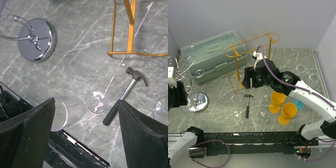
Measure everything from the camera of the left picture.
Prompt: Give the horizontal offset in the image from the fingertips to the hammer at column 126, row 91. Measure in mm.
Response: 95 mm right, approximately.

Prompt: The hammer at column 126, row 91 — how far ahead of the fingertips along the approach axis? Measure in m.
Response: Approximately 0.157 m.

